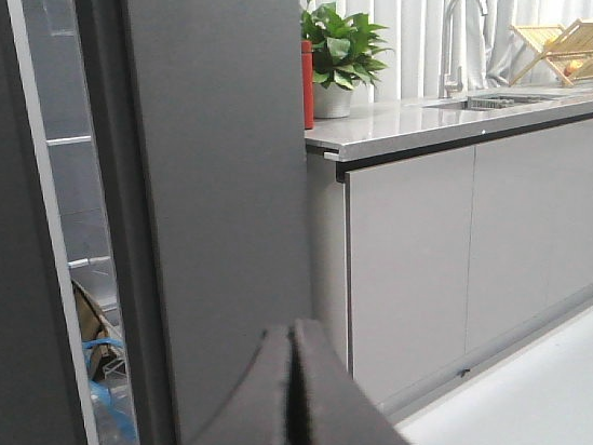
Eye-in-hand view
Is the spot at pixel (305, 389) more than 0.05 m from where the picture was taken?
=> yep
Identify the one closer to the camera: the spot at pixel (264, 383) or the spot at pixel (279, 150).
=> the spot at pixel (264, 383)
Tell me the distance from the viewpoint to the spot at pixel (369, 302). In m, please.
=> 1.42 m
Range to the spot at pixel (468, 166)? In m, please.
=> 1.61 m
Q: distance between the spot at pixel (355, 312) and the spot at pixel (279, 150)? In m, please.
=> 0.63 m
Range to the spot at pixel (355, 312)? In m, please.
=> 1.39 m
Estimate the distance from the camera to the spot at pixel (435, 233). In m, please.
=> 1.57 m
